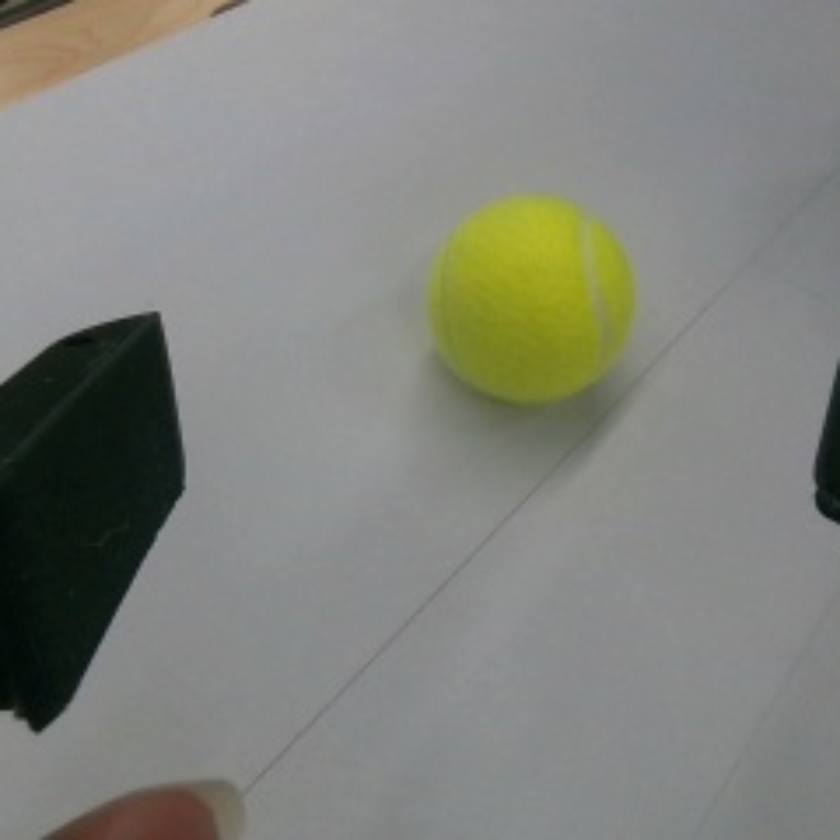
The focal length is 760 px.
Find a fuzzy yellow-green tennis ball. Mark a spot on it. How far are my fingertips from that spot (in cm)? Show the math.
Where the fingertips would meet: pixel (485, 387), depth: about 10.8 cm
Fuzzy yellow-green tennis ball: pixel (530, 295), depth: about 22.2 cm
Ahead = object depth - fingertip depth = 22.2 - 10.8 = 11.4 cm
Right of the fingertips: about 1.8 cm
Down from the fingertips: about -3.2 cm
Total distance = sqrt(ahead^2 + right^2 + down^2) = sqrt(11.4^2 + 1.8^2 + (-3.2)^2) = 12.0 cm
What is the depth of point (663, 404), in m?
0.274
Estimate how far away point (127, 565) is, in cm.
8.6
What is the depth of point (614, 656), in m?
0.219
